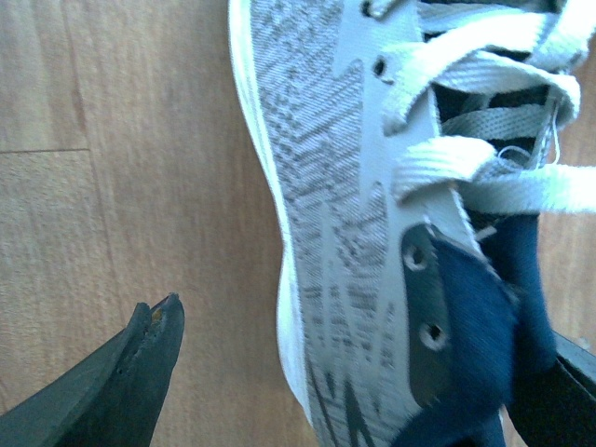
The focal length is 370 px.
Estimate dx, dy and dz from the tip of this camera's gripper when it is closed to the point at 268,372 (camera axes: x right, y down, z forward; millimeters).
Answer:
(-24, 52, 88)

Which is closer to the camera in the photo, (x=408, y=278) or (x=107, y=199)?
(x=408, y=278)

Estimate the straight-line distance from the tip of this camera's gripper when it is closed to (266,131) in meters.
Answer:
0.06

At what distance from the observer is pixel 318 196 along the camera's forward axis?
0.330 ft

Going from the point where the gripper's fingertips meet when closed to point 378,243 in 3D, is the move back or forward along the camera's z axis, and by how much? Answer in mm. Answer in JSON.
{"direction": "back", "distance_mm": 22}

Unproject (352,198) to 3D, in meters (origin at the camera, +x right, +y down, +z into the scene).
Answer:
(0.013, -0.007, 0.087)

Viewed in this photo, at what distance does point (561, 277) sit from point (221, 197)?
187 millimetres

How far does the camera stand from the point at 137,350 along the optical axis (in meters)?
0.08

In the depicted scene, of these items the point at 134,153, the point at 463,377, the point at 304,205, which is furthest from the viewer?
the point at 134,153

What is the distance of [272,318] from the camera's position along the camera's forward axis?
0.18 metres

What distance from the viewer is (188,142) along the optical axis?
15.7 cm

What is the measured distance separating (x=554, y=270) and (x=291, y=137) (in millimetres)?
175

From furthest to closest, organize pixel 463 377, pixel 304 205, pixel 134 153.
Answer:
pixel 134 153 > pixel 304 205 > pixel 463 377

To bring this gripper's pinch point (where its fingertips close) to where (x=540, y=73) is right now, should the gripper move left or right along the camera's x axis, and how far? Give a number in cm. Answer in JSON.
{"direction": "right", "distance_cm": 3.7}

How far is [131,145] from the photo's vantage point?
154 mm

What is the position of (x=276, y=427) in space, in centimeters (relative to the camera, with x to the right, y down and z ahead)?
(-1.2, 10.7, 19.9)

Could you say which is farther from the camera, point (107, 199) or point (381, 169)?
point (107, 199)

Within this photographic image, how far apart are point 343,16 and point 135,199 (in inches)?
4.52

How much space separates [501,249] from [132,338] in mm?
76

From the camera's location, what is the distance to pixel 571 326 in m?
0.21

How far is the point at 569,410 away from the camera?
65 mm

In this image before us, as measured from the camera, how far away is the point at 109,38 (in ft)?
0.47

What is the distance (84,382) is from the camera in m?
0.07

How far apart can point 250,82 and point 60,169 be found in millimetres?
91

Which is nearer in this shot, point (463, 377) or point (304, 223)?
point (463, 377)

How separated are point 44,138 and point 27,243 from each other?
0.152ft

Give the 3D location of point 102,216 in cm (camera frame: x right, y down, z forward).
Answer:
(-8.4, -0.5, 16.0)
